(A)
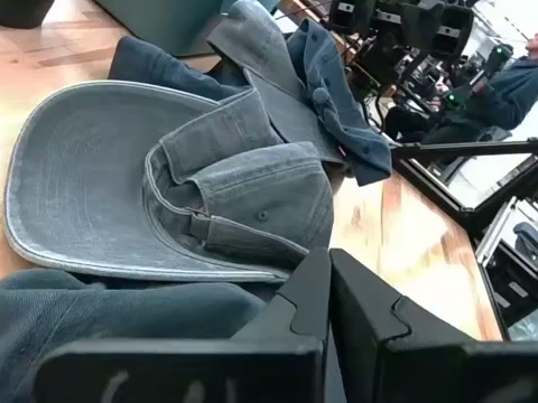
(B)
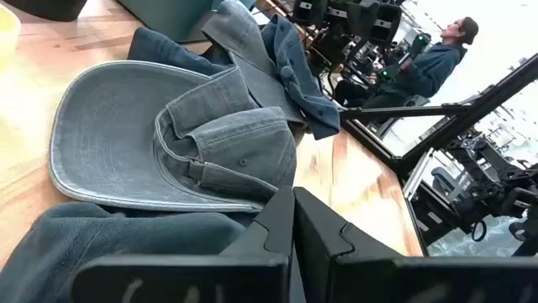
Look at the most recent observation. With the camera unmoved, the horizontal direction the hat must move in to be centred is right.
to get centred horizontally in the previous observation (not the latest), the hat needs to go right.
